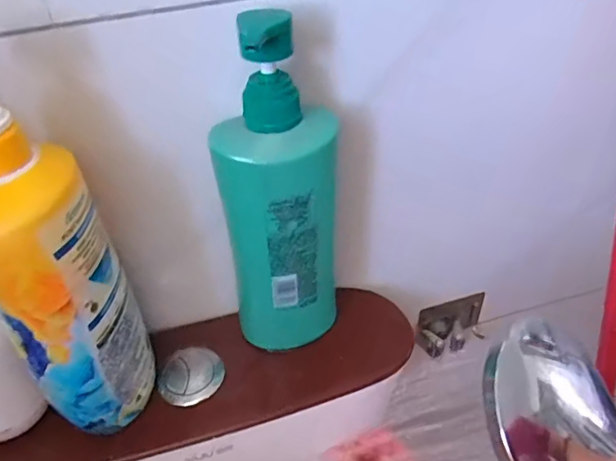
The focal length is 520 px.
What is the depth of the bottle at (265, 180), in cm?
37.6
